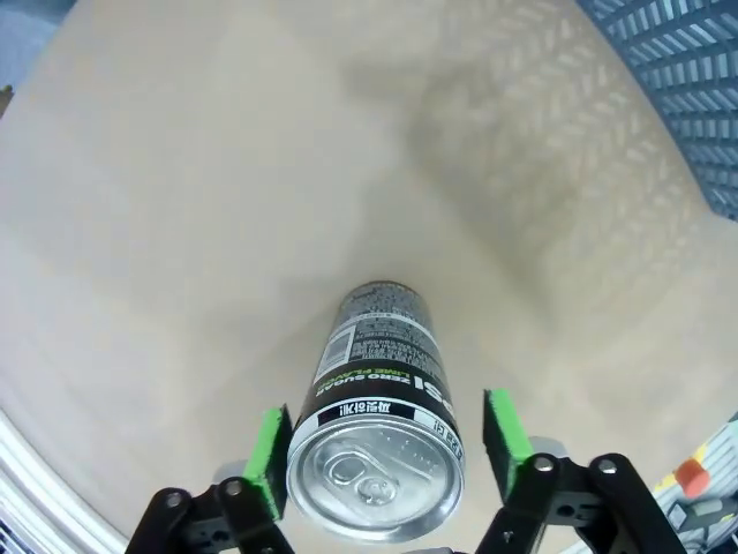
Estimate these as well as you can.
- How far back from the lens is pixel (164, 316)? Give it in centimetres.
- 25.0 cm, roughly.
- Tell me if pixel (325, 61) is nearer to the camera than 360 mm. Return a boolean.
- True
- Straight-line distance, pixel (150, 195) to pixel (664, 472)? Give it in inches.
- They're about 17.6 in apart.
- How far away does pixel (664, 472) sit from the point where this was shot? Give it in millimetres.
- It's roughly 272 mm from the lens.
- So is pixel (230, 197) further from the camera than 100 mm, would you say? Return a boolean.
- True
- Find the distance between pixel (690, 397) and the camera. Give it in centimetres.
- I'd say 25.1 cm.
